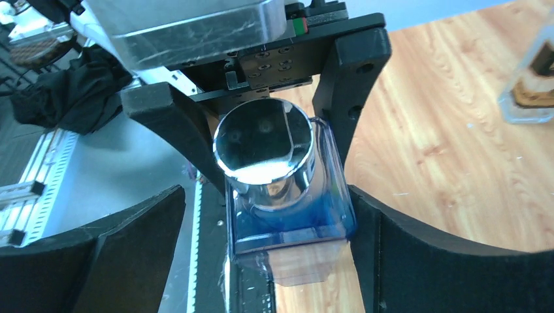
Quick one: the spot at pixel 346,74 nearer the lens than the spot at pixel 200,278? yes
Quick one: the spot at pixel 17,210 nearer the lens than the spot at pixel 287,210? no
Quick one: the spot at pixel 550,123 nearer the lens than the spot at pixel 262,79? no
